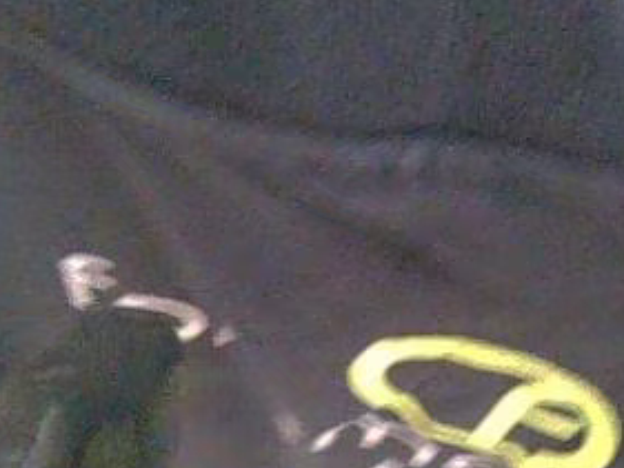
### Between the spot at pixel [478, 145] and the spot at pixel [480, 320], which is further from where the shot was taken?
The spot at pixel [480, 320]

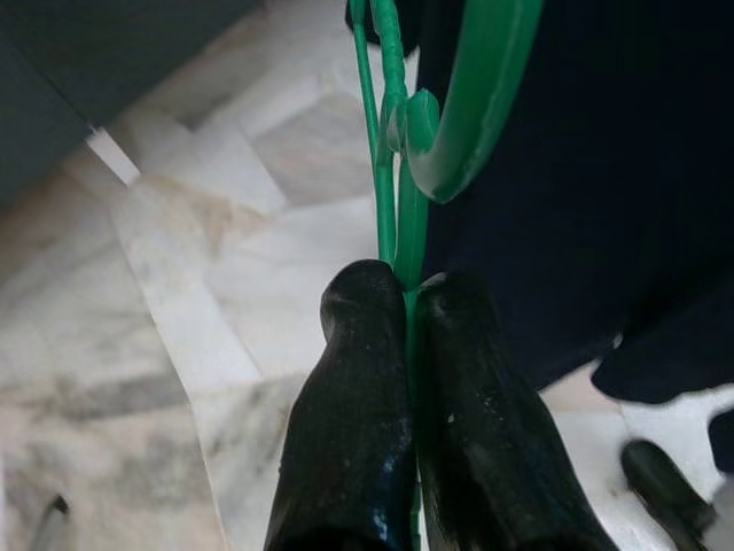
### Between the spot at pixel [655, 495] and the spot at pixel [192, 121], which is further from where the shot was taken?
The spot at pixel [192, 121]

